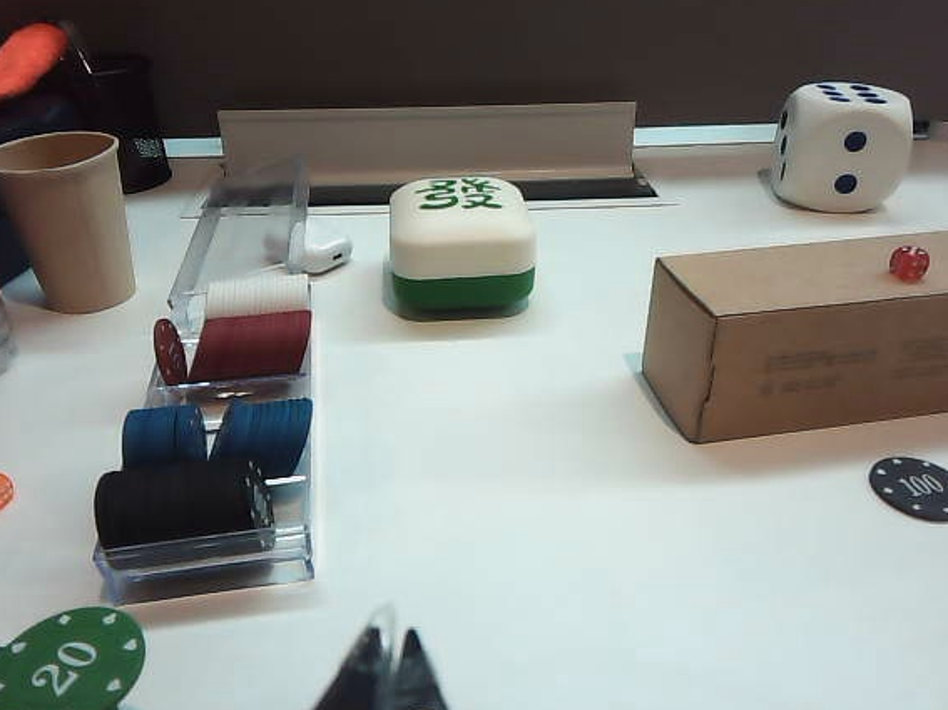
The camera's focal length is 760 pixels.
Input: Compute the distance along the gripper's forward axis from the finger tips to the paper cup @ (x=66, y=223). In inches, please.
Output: 13.8 in
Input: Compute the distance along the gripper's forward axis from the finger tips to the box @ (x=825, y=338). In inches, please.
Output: 9.2 in
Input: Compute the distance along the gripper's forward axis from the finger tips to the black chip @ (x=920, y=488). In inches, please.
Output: 7.6 in
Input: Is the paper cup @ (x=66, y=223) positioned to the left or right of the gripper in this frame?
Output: left
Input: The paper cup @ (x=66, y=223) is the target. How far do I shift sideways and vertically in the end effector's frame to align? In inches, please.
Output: left: 8.7 in; down: 2.6 in
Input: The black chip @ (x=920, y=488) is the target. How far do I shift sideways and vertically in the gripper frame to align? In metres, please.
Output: right: 0.202 m; down: 0.127 m
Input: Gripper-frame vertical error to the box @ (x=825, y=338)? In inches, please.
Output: down: 3.0 in
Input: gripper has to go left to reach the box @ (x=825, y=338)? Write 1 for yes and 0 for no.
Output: 0
